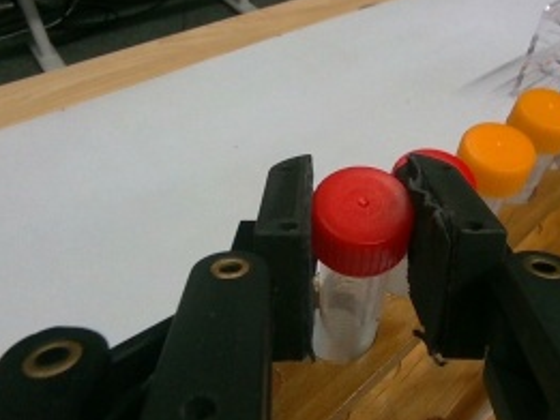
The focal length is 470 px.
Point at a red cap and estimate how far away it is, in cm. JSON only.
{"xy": [361, 202], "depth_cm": 9.3}
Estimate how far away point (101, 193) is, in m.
0.283
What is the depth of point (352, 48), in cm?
42.9
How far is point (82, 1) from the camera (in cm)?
188.0
